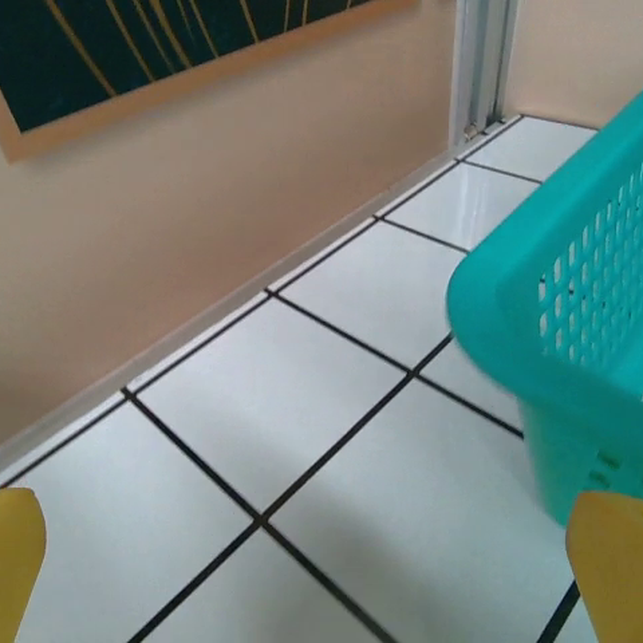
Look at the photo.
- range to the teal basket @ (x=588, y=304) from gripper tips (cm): 14.9
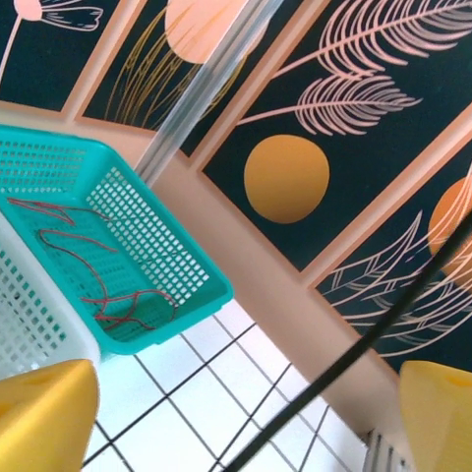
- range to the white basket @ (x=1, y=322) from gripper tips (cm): 37.0
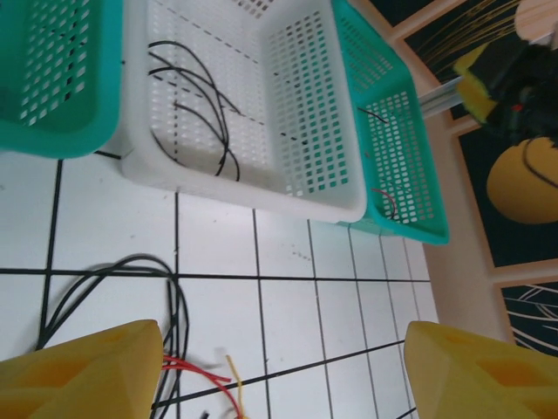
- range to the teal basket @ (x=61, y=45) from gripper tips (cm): 24.0
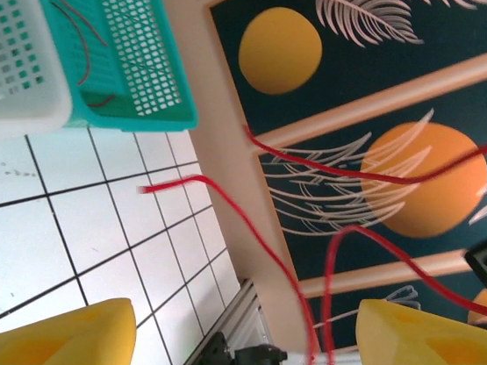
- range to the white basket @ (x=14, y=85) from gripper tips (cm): 33.7
